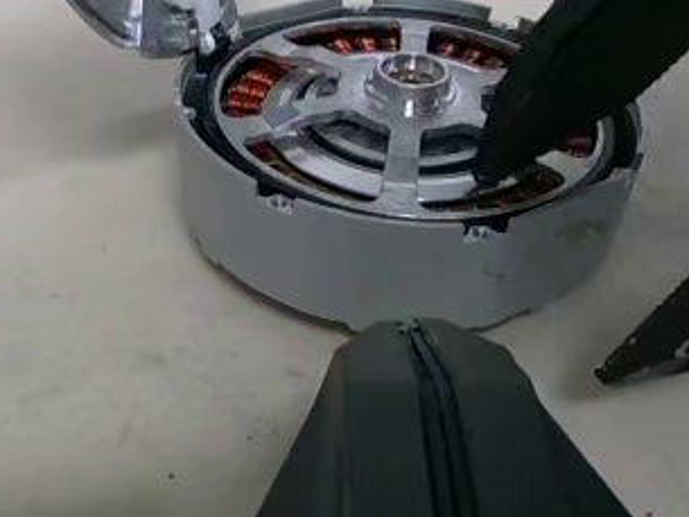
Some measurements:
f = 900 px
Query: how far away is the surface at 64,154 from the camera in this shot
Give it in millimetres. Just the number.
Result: 200
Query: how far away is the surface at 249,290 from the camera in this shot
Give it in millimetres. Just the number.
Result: 170
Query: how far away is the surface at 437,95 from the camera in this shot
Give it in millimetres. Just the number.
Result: 180
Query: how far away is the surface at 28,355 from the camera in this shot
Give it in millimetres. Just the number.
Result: 152
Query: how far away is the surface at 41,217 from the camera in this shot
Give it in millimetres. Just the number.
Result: 182
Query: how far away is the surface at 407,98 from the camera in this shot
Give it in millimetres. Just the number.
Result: 179
